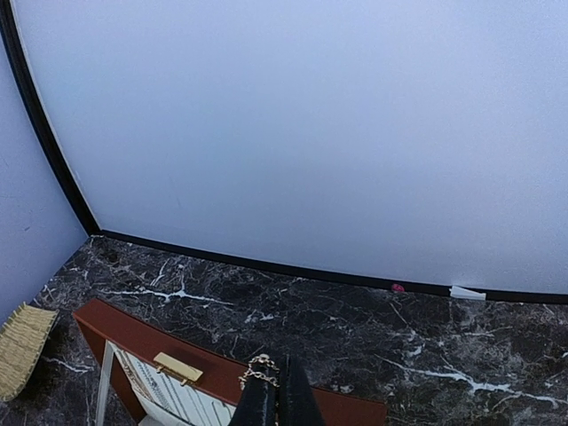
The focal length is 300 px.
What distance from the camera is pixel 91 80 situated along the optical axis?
43.3cm

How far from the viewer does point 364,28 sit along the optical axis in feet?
0.895

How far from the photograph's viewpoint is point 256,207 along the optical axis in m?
0.479

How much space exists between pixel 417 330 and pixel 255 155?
33.7 centimetres

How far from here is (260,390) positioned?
2.76 inches

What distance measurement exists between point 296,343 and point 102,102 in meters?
0.508

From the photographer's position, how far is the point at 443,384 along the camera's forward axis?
301 millimetres

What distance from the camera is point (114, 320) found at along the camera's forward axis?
193mm

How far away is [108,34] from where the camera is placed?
1.204 ft

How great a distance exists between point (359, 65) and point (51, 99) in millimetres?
613

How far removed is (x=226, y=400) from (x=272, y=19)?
35.7 cm

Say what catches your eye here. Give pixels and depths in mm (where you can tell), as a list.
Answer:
- gold clasp (177, 367): 152 mm
- short gold chain (260, 370)

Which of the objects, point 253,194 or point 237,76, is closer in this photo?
point 237,76

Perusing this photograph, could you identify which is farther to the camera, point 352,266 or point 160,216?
point 160,216

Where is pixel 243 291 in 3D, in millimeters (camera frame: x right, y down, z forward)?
(-52, 126, 480)

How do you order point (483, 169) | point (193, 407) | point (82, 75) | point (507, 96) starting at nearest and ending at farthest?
1. point (193, 407)
2. point (507, 96)
3. point (483, 169)
4. point (82, 75)

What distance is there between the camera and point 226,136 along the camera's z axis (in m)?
0.419

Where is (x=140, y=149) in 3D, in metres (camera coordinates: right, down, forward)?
(-0.239, -0.113, 0.493)
